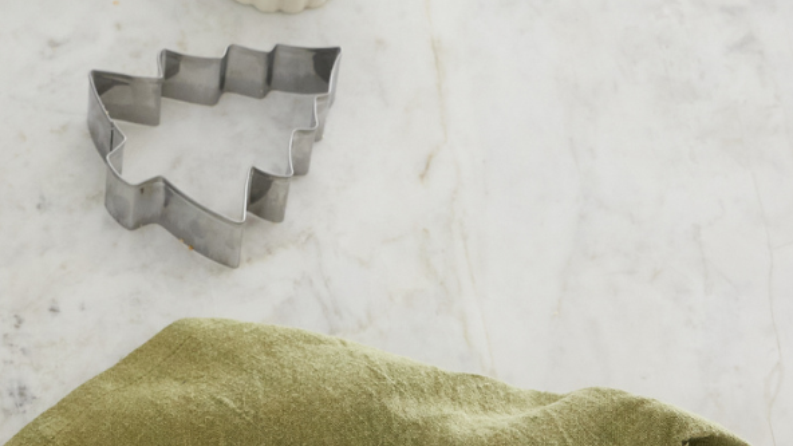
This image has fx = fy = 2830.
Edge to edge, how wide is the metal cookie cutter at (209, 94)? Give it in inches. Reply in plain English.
It's about 2.4 in across.
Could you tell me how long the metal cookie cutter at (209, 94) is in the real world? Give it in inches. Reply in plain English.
Around 3.5 in, longest side.
